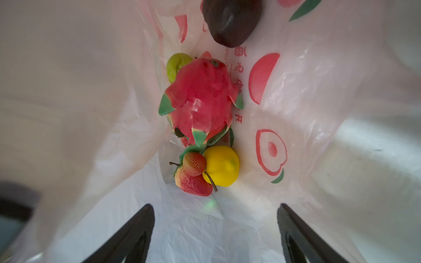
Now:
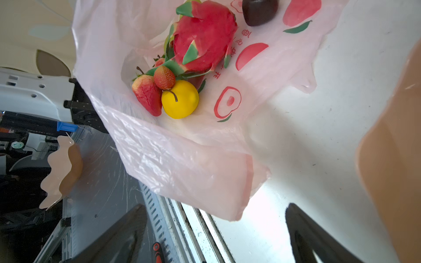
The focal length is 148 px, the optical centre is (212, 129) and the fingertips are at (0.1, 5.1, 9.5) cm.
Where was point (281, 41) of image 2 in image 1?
[294, 37]
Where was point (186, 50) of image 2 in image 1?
[192, 135]
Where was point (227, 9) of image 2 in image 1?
[201, 63]
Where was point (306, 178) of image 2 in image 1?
out of view
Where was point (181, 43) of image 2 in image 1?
[184, 131]
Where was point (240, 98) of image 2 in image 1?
[283, 144]
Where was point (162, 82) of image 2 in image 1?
[194, 174]
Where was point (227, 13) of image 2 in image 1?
[204, 69]
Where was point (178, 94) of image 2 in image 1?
[214, 173]
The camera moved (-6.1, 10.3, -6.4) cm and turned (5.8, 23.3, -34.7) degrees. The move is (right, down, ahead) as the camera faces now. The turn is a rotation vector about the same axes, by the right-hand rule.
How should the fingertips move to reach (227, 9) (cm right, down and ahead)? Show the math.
Match in image 1: (201, 63)
Lens distortion: small, but non-square pixels can throw off triangulation
Depth by eye ≈ 23.2 cm
Right of the camera ≈ 2.3 cm
Down from the camera ≈ -17.6 cm
From the fingertips = (right, down, depth) - fingertips = (2.3, -17.6, 23.2) - (0.1, 5.1, 9.5) = (2.2, -22.7, 13.7) cm
Is that point where the fingertips would close? no
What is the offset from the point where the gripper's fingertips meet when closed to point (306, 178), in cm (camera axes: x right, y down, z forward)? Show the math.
Match in image 1: out of view, so can't triangulate
Depth by eye ≈ 17.9 cm
Right of the camera ≈ 11.4 cm
Down from the camera ≈ 5.5 cm
From the fingertips = (right, down, depth) - fingertips = (11.4, 5.5, 17.9) - (0.1, 5.1, 9.5) = (11.3, 0.4, 8.4) cm
Is that point where the fingertips would close? no
